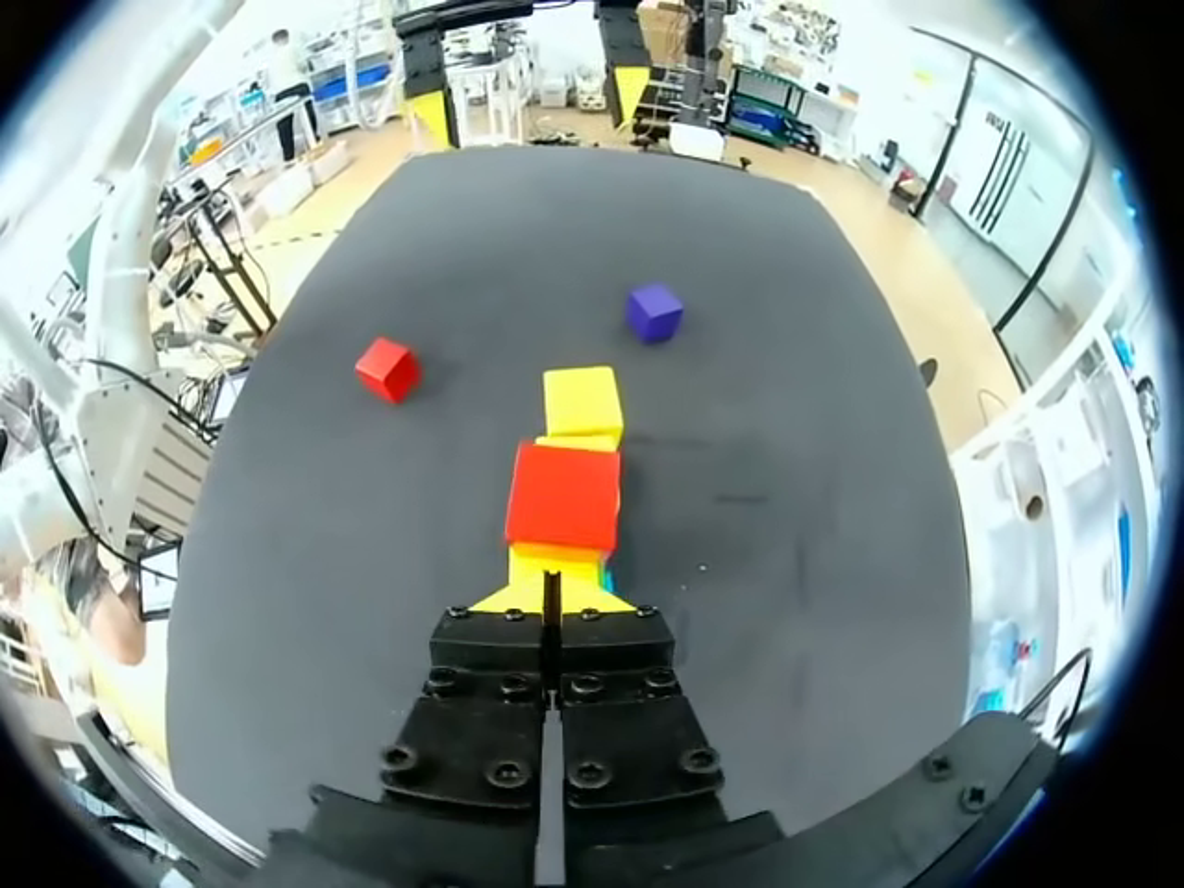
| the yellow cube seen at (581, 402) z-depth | 15.6 cm |
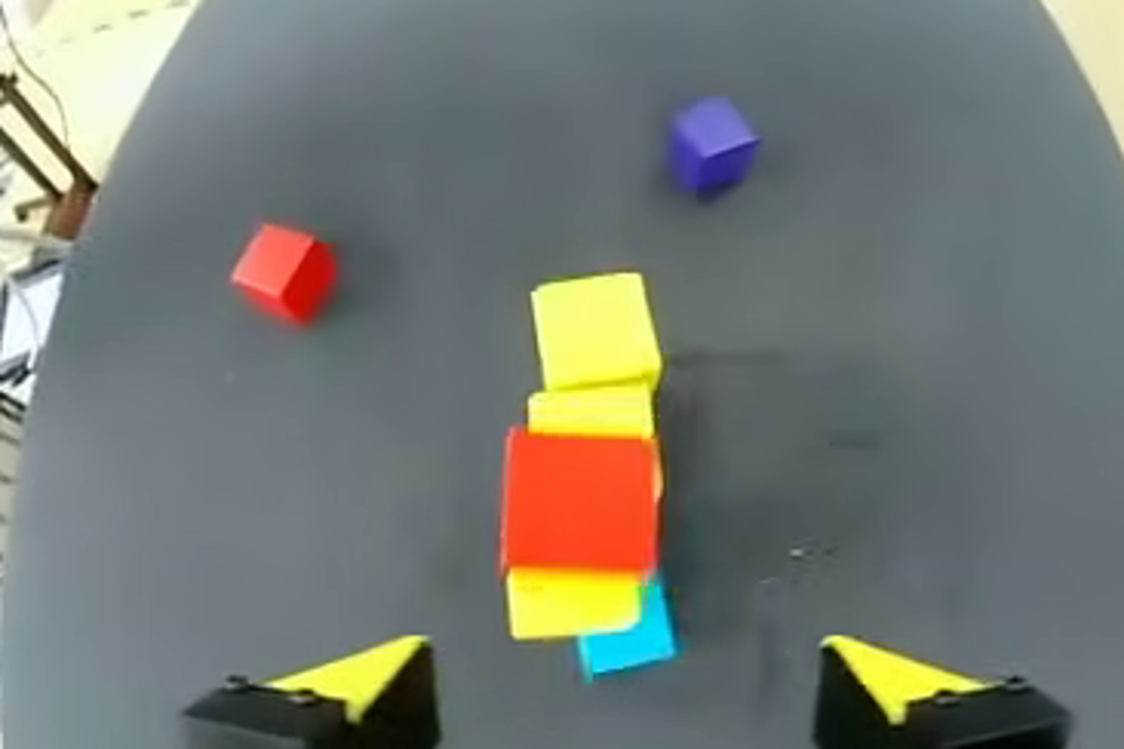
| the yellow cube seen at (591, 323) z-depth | 17.0 cm |
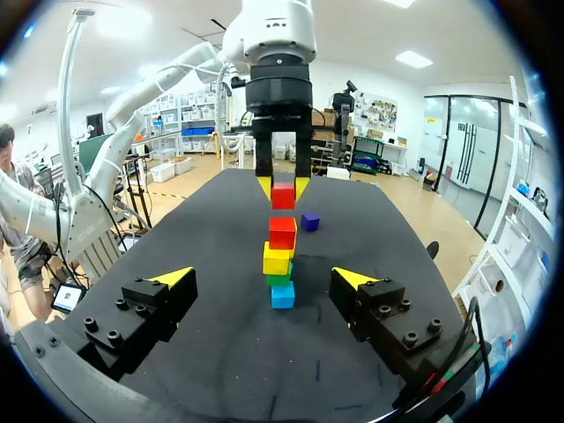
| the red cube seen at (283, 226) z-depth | 21.6 cm |
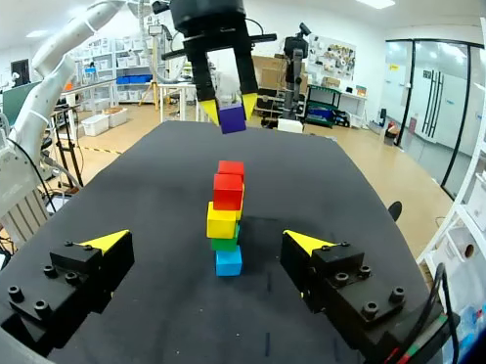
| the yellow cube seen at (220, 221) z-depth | 21.1 cm |
